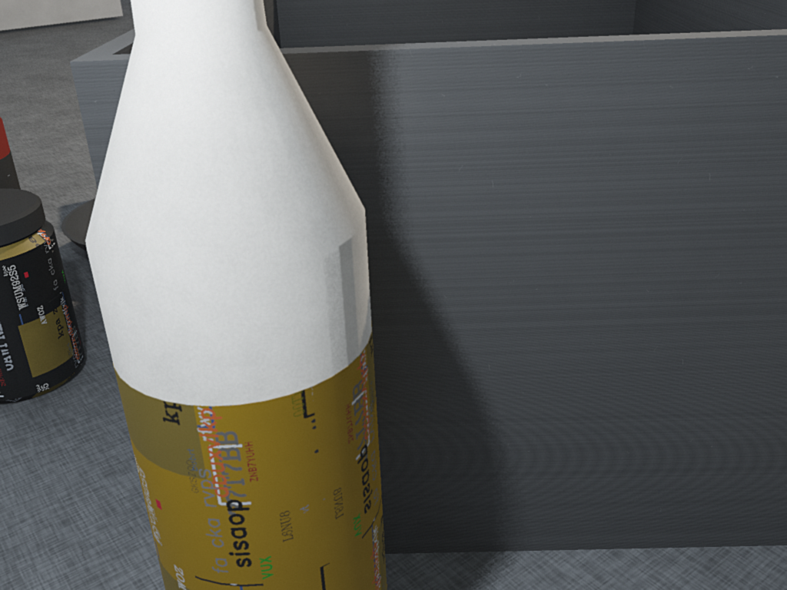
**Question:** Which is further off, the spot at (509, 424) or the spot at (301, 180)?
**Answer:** spot at (509, 424)

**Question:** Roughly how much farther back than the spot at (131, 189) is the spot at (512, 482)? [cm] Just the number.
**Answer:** 14.8

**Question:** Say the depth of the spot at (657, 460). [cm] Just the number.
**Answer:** 33.4

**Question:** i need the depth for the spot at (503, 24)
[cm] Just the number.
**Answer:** 62.8

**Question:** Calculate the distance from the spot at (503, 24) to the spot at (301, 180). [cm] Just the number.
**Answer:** 48.1

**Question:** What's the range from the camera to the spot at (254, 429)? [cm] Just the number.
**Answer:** 20.9

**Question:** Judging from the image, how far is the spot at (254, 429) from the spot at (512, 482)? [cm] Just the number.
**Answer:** 16.4

